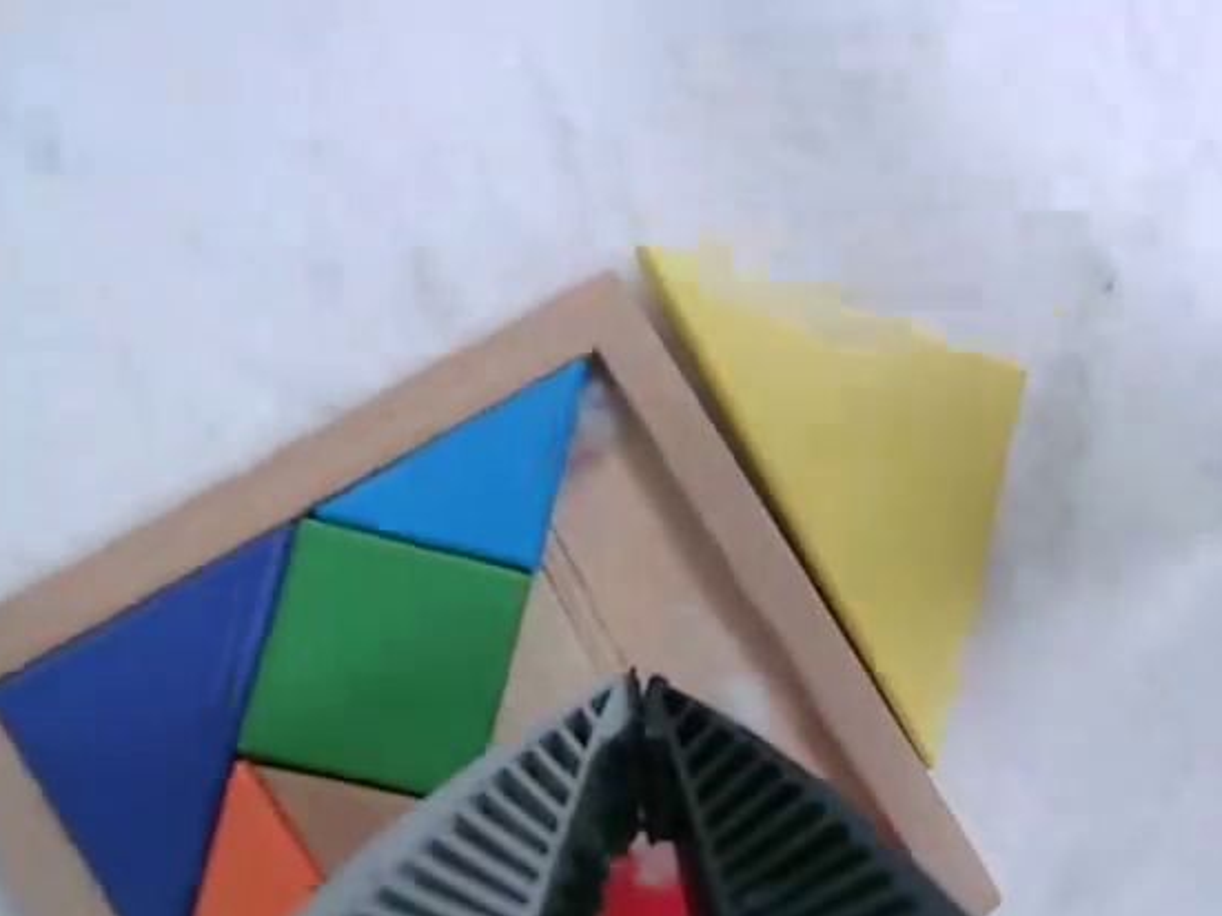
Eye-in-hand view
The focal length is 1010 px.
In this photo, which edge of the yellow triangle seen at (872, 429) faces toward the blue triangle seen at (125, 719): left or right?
left
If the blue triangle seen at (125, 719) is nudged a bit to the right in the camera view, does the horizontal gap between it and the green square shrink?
yes
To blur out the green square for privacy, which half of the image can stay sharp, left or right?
right
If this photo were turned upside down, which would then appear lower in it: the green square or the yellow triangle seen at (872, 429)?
the yellow triangle
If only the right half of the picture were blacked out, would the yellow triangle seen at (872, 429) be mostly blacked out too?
yes
